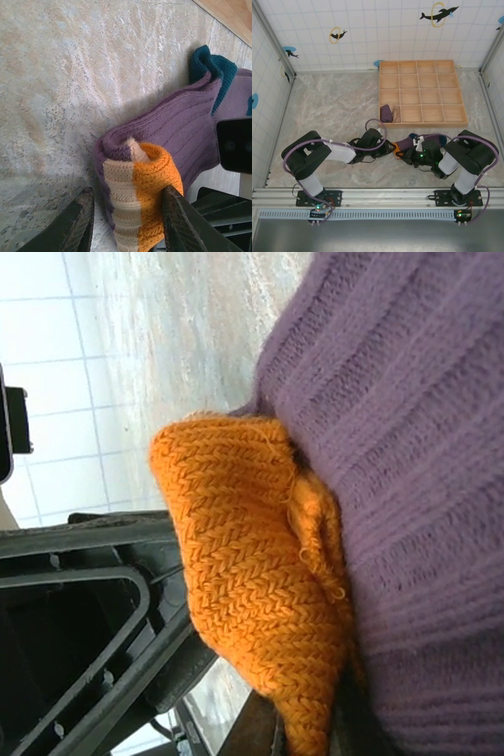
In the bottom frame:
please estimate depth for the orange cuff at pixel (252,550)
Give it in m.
0.085 meters
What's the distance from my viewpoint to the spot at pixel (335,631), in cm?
8.1 centimeters
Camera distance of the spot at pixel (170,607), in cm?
9.5 centimeters
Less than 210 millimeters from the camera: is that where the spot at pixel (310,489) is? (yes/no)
Yes
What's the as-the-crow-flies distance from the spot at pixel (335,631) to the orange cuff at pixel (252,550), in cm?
2.0 centimeters
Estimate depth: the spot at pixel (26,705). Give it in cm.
11.4 centimeters
